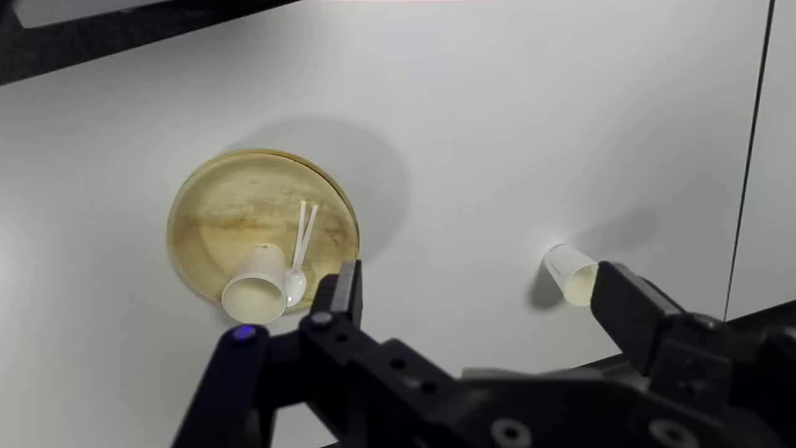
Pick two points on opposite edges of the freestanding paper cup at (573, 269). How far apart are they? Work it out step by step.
Real span ~ 6.6 cm
Edges: (561, 289), (583, 254)
Apparent span = sqrt((583 - 561)**2 + (289 - 254)**2) = 41 px
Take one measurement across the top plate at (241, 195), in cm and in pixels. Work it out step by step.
Real span ~ 24.3 cm
Edges: (168, 218), (358, 240)
Apparent span = sqrt((358 - 168)**2 + (240 - 218)**2) = 191 px
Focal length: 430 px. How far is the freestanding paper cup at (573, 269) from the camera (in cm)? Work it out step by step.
Distance from the camera = focal length * real span / apparent span = 430 * 6.6 / 41 = 69.2 cm
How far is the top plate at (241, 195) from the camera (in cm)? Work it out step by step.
Distance from the camera = focal length * real span / apparent span = 430 * 24.3 / 191 = 54.7 cm
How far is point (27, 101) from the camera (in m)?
0.50
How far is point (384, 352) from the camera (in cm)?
9.4
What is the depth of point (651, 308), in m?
0.12
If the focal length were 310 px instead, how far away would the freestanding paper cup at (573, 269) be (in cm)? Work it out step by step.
Distance from the camera = focal length * real span / apparent span = 310 * 6.6 / 41 = 49.9 cm
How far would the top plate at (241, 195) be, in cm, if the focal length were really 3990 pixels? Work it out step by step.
Distance from the camera = focal length * real span / apparent span = 3990 * 24.3 / 191 = 507.6 cm
